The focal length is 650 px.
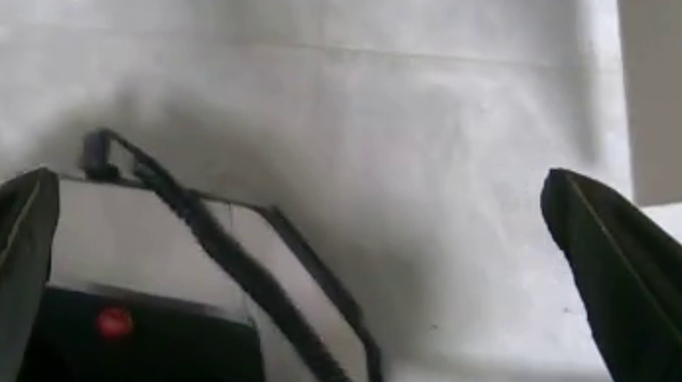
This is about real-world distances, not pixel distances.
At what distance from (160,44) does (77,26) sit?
12.4 centimetres

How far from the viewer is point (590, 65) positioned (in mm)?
782

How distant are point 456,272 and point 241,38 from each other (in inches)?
15.45

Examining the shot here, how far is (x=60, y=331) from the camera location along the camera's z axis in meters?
0.558

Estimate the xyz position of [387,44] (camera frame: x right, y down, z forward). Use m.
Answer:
(0.053, -0.178, 0.806)

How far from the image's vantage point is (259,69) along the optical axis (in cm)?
82.0

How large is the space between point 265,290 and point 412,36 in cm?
40.5

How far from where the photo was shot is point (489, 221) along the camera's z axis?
78.3cm

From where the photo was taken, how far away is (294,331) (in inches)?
21.16

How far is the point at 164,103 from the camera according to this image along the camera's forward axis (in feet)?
2.722

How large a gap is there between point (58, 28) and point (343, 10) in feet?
1.273

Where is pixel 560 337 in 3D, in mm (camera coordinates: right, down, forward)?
(245, 167, 769)

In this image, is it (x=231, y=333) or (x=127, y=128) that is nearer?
(x=231, y=333)

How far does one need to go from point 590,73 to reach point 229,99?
424 mm

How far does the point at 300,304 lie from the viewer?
54.2 cm

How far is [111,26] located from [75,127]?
143mm

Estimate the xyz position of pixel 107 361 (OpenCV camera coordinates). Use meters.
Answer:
(-0.207, 0.152, 0.554)

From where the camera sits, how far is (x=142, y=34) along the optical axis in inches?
32.93

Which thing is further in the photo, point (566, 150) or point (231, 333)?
point (566, 150)

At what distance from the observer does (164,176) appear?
559 millimetres

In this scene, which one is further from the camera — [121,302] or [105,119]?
[105,119]
